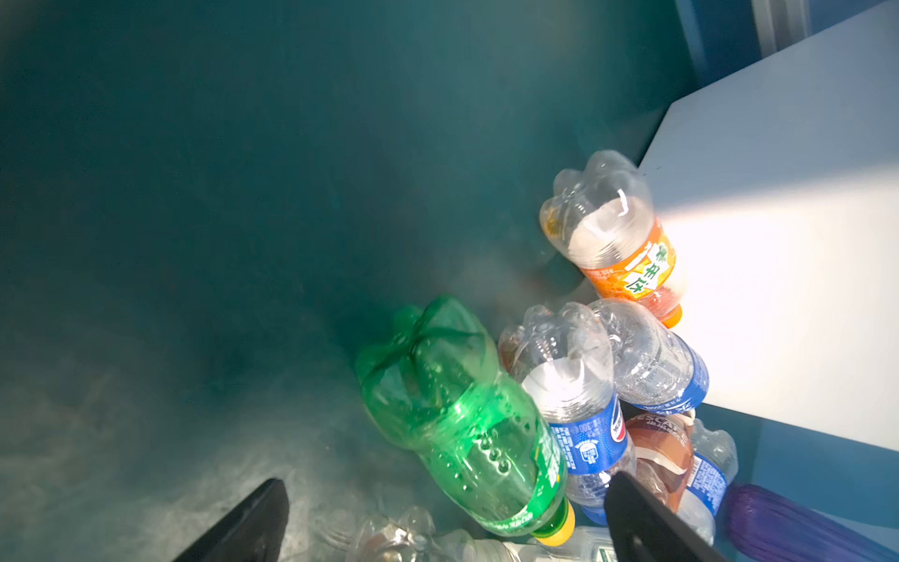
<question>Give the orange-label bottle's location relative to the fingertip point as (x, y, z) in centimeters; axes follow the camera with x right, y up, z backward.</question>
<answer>(12.5, 6.5, -10.7)</answer>
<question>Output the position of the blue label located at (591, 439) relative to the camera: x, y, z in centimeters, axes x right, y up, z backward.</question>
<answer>(8.1, -7.3, -17.3)</answer>
